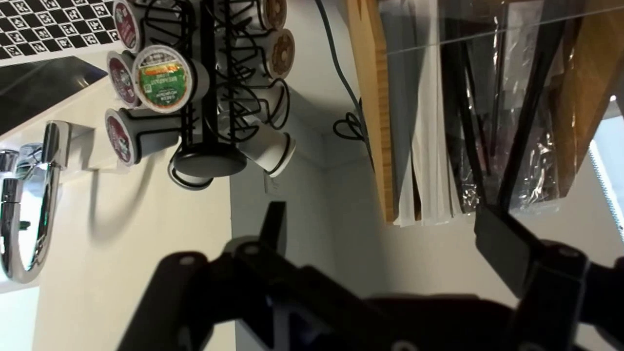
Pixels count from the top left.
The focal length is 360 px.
1. Estimate the distance between the camera and point (x=570, y=334). Tell me briefly.
Looks like 2.9 in.
2. Estimate the distance between the camera and the wooden organizer near (x=375, y=122). Tell me briefly.
Looks like 11.3 in.
3. Estimate the distance between the camera and point (x=20, y=282). Tell me briefly.
Looks like 26.6 in.
4. Estimate the distance between the camera and point (x=548, y=161). Tell me briefly.
Looks like 12.6 in.
5. Estimate the distance between the camera and point (x=533, y=120). Tell me briefly.
Looks like 11.6 in.
